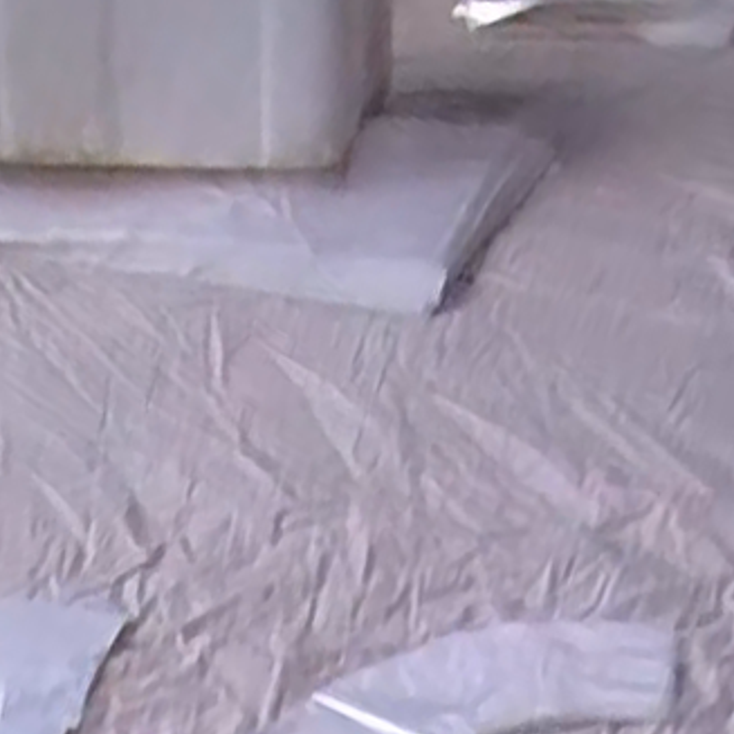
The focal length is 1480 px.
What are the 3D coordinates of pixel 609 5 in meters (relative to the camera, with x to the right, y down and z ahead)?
(0.245, -0.369, 1.560)

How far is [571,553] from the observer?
2.393 ft

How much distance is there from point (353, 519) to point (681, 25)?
951mm

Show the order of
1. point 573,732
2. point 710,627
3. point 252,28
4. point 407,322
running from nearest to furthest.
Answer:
point 573,732 < point 710,627 < point 407,322 < point 252,28

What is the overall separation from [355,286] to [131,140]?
0.799 feet

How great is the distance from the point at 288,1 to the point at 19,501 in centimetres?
45.1

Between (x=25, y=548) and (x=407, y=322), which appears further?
(x=407, y=322)

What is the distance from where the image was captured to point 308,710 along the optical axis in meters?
0.63

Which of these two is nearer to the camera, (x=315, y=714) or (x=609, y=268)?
(x=315, y=714)

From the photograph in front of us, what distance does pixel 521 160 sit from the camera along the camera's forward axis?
1227 millimetres

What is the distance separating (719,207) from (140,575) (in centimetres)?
57.6

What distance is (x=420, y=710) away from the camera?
62.4cm

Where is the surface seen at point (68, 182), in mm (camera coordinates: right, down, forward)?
(-230, -142, 1129)

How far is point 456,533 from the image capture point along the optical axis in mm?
748

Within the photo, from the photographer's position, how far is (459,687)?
63.6 cm

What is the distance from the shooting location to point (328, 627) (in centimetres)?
68.4

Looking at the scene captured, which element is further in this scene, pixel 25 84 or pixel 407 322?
pixel 25 84

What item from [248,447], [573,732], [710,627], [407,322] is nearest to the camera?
[573,732]

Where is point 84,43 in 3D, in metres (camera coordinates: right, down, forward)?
(-0.210, -0.241, 1.093)

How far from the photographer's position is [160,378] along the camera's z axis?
0.91 m

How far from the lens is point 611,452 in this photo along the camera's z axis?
810mm

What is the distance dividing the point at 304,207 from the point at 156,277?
0.14 metres

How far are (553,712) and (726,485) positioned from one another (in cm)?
20.7
